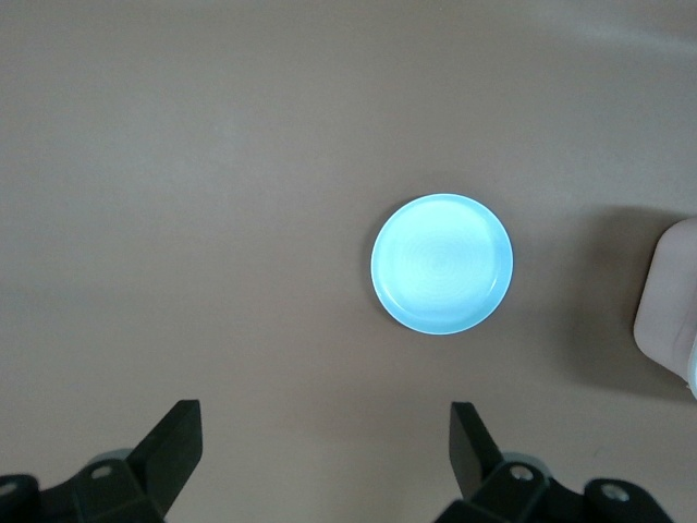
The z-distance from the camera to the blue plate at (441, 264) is 0.561 meters.
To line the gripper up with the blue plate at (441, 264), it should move 0.129 meters right and 0.030 meters up.
